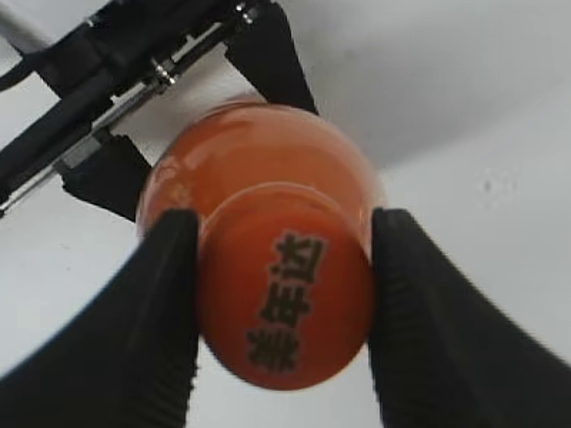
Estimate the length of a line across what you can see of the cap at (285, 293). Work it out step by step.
Physical span ~ 3.2 cm
Edges: (285, 184), (285, 390)
Span in pixels = 390 - 184 = 206 px
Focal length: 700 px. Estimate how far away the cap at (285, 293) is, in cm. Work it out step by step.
Distance = focal length * physical span / span in pixels = 700 * 3.2 / 206 = 10.9 cm
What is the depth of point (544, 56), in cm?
34.3
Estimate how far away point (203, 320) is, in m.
0.111
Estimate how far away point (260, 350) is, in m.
0.108
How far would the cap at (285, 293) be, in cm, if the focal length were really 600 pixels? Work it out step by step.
Distance = focal length * physical span / span in pixels = 600 * 3.2 / 206 = 9.3 cm
